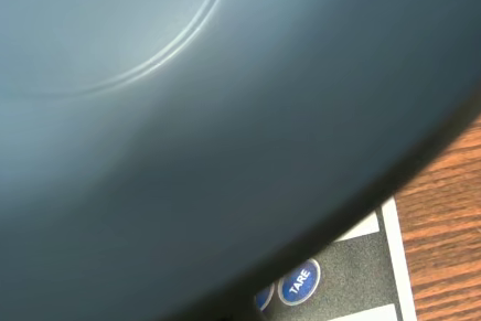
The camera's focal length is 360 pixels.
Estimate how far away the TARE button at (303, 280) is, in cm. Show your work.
True size ≈ 1.5 cm
Edge pixels: (281, 299), (320, 268)
Size in pixels = √((320 - 281)² + (299 - 268)²) = 50 px
Depth = focal length · true size / size in pixels = 360 · 1.5 / 50 = 10.8 cm
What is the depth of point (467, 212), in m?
0.129
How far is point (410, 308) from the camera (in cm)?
11.1
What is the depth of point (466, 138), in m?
0.130
